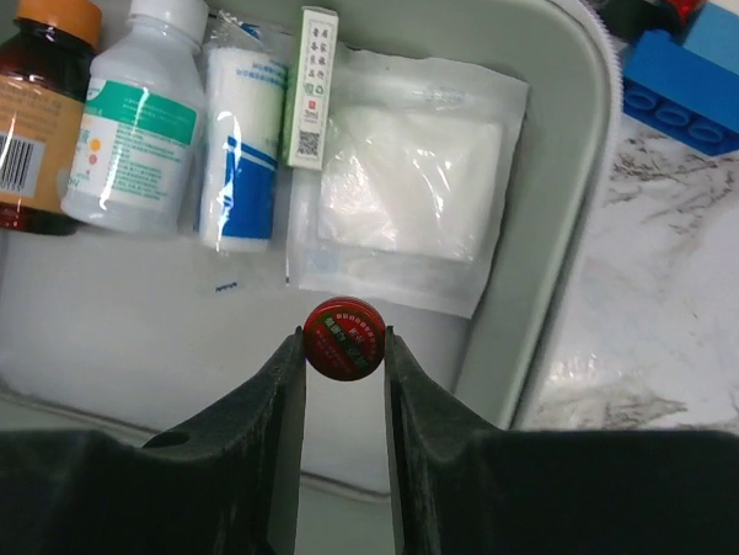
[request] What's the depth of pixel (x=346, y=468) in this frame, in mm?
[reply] 236mm
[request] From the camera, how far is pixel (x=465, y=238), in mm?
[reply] 204mm
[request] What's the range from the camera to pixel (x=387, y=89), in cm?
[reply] 20.8cm
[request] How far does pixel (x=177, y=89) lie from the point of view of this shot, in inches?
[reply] 7.4in
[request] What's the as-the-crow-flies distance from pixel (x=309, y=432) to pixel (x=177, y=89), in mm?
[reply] 163mm
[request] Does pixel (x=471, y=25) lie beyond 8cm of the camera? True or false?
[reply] true
